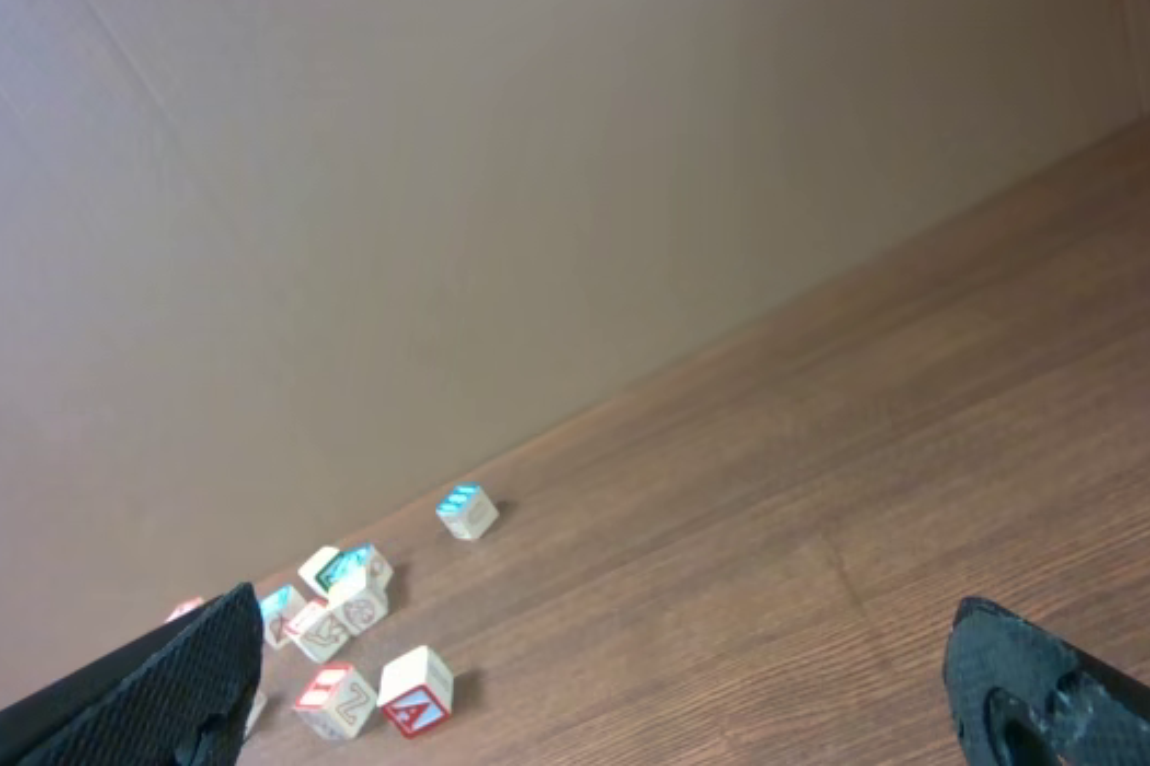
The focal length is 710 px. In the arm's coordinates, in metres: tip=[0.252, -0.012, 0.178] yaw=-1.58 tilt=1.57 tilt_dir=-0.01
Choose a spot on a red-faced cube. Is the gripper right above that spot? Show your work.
Red-faced cube: pixel (419, 681)
Spot straight below the gripper: below the picture
Gap right in the picture ≈ -0.197 m
Gap up in the picture ≈ 0.203 m
Picture right, in the arm's axes = (cos(yaw), sin(yaw)) = (cos(-1.58), sin(-1.58)) = (-0.009, -1.000)
Picture up, in the arm's axes = (-sin(yaw), cos(yaw)) = (1.000, -0.009)
Move = gap right · picture right + gap up · picture up = -0.197 · (-0.009, -1.000) + 0.203 · (1.000, -0.009) = (0.205, 0.195) m
New position = tip + move = (0.252, -0.012) + (0.205, 0.195) = (0.457, 0.183) m
Length of the move = √(0.205² + 0.195²) = 0.283 m
Lined up (within 0.02 m)? 0.283 ≥ 0.02, so no
